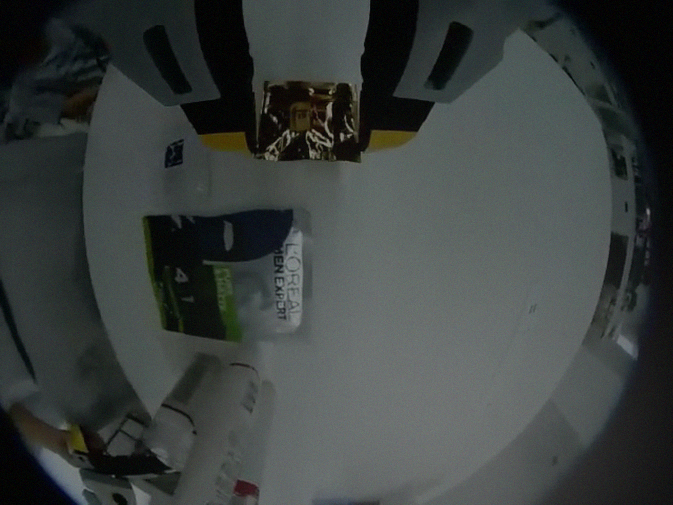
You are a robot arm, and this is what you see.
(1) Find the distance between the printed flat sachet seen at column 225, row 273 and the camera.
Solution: 6.7 inches
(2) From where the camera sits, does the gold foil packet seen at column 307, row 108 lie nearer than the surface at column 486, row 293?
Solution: Yep
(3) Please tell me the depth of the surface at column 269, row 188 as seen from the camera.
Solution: 6.3 inches
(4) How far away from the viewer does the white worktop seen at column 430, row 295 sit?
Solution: 7.0 inches
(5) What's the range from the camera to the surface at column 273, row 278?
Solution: 6.7 inches
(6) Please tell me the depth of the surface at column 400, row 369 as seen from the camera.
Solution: 7.7 inches
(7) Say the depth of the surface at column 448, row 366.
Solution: 7.8 inches
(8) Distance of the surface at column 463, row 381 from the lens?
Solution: 8.1 inches
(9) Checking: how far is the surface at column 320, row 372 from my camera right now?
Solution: 7.7 inches
